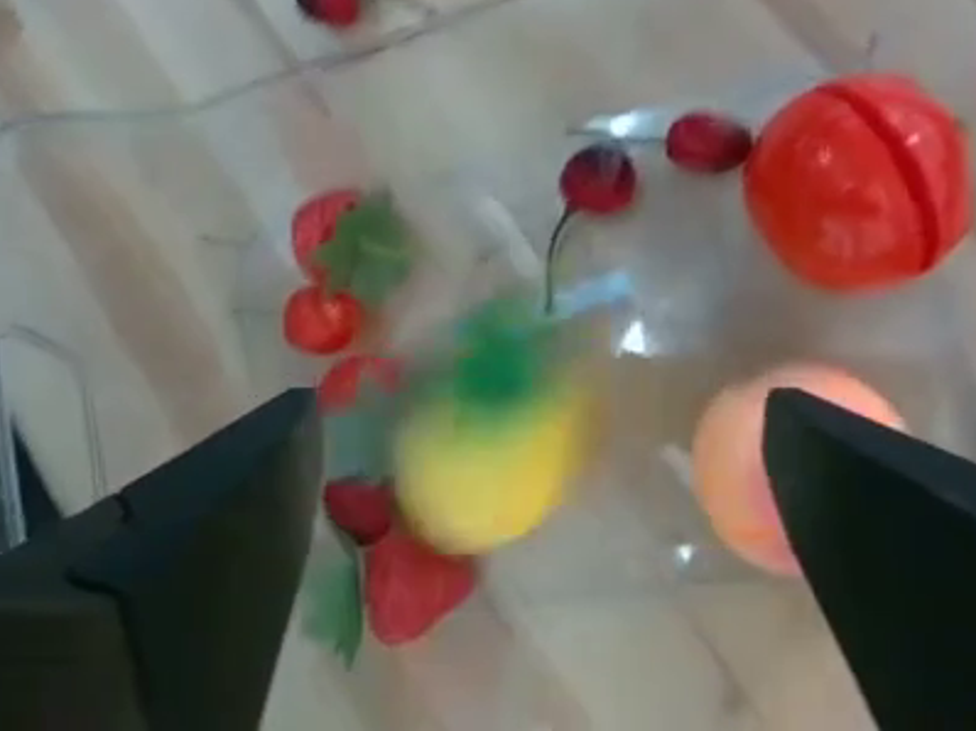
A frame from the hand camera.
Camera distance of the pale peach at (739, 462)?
196 mm

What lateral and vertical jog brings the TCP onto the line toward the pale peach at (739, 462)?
50 mm to the right, 54 mm down

